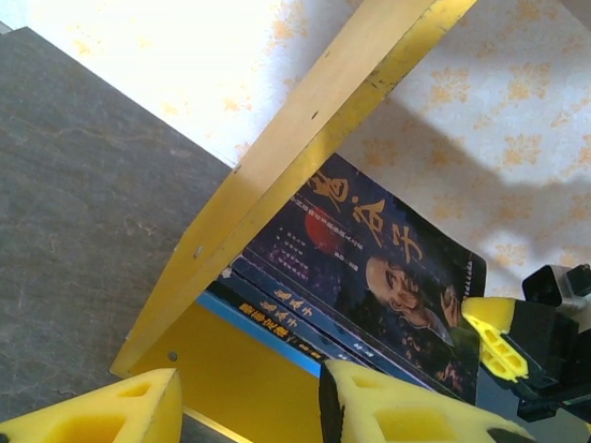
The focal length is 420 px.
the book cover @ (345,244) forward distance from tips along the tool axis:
20.4 cm.
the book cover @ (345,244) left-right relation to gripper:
Right.
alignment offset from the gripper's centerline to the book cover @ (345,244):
6.5 cm right, 7.2 cm down.
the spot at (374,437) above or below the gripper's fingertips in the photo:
Below.
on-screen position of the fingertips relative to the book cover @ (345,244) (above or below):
Below.
